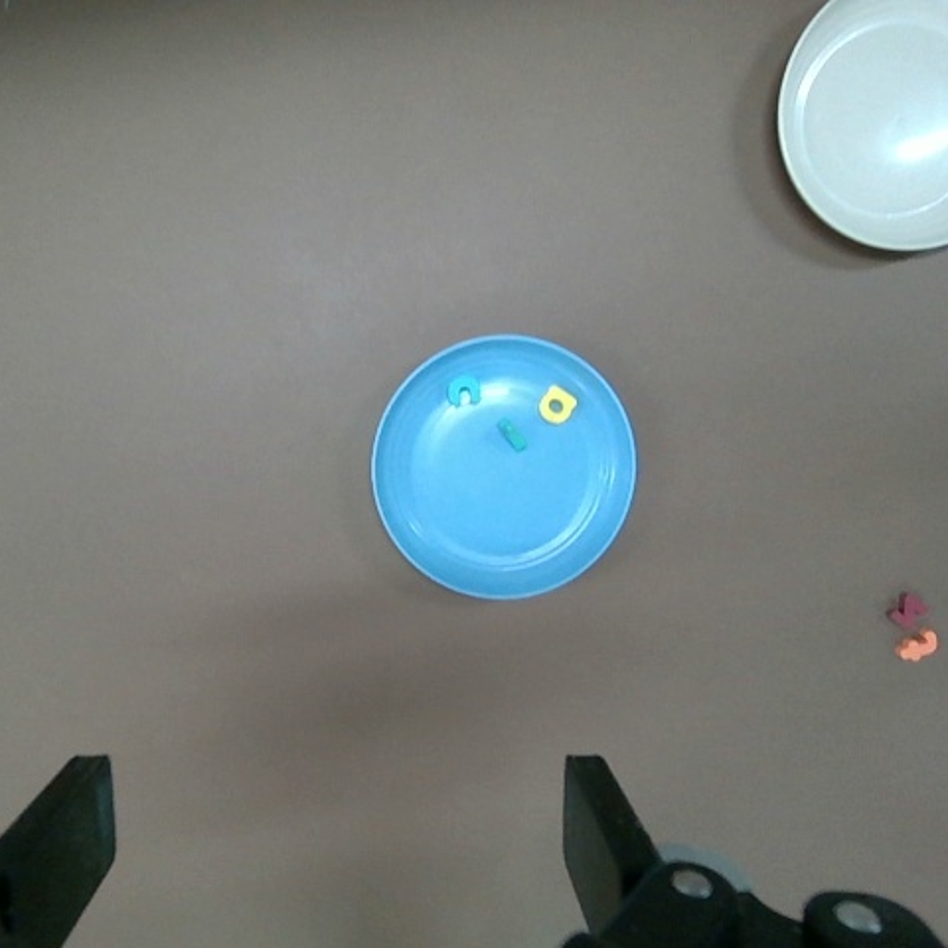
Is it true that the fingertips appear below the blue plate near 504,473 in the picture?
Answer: Yes.
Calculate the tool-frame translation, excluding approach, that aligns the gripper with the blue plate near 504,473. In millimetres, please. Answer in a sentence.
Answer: The offset is 98 mm right and 32 mm up.
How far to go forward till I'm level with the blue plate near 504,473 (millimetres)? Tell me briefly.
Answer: Looks like 428 mm.
